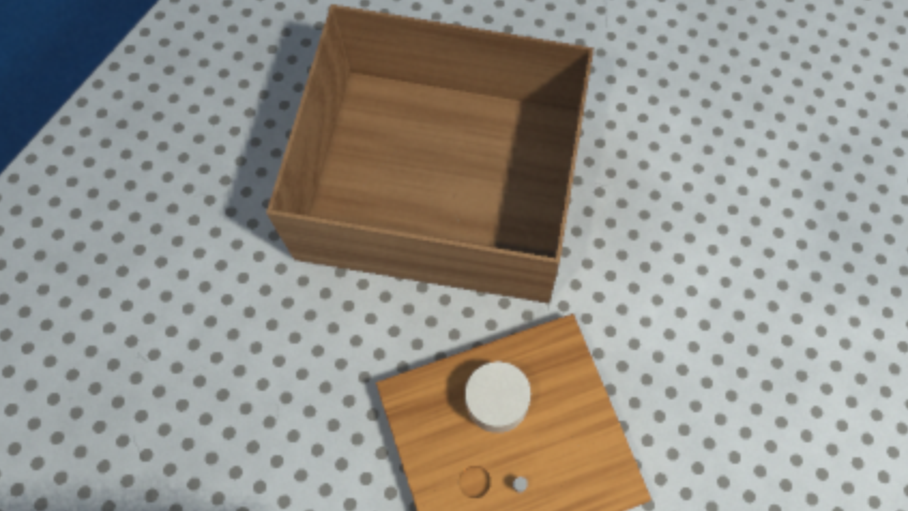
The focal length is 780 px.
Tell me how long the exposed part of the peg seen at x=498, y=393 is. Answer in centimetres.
1.6
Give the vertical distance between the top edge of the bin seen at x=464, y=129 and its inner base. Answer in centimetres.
5.0
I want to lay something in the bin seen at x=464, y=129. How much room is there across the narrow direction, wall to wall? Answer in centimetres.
10.7
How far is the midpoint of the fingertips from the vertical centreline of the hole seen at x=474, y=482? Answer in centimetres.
6.0
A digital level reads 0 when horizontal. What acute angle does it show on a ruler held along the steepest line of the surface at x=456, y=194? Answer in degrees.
0
